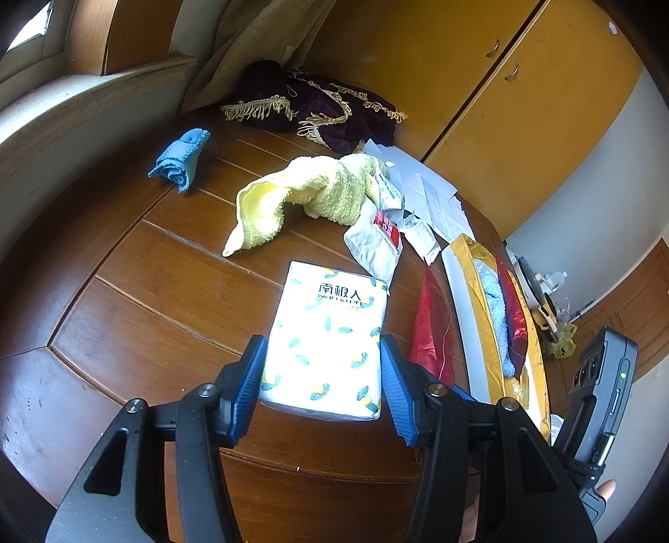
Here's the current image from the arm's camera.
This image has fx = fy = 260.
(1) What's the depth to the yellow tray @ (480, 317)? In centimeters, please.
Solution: 23.4 centimetres
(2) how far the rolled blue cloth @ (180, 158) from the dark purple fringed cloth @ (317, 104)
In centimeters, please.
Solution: 28.7 centimetres
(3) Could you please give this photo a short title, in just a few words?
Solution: Gripper over a cluttered wooden surface
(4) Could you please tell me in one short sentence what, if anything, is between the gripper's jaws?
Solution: A white packet with a blue, yellow and green print is between the gripper's blue-padded jaws.
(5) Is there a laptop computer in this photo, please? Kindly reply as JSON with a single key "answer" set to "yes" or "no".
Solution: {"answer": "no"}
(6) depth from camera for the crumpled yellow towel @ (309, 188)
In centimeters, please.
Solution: 20.6 centimetres
